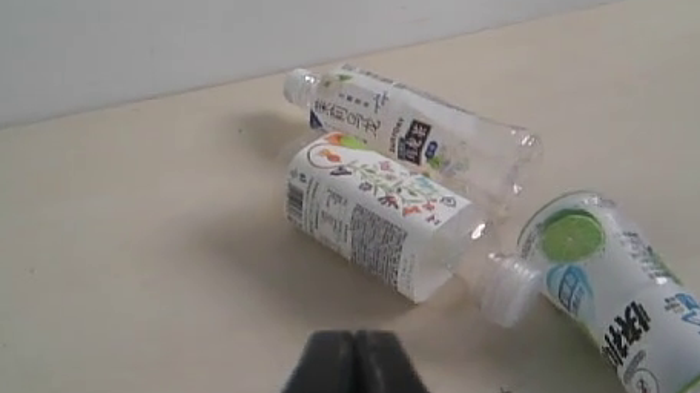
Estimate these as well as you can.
(1) Does the doodle-labelled bottle near (378, 217) measure less than 4 centimetres from side to side? Reply YES or NO.
Solution: NO
(2) How much is the distance from the doodle-labelled bottle near (378, 217) to the green-and-white bottle near (654, 341) (cm)? Round it. Say it as you would aloud.
Solution: Sixteen centimetres
(3) The doodle-labelled bottle near (378, 217) — depth (cm)? Round it. Say it as you would aloud.
Solution: Forty-five centimetres
(4) What is the longest dimension of the doodle-labelled bottle near (378, 217) (cm)? Round it. Say it as you would aloud.
Solution: Seventeen centimetres
(5) Report the depth value at the text-labelled bottle near (410, 132). Report lengths in cm. Round it. Say it as you would aloud.
Solution: Fifty-four centimetres
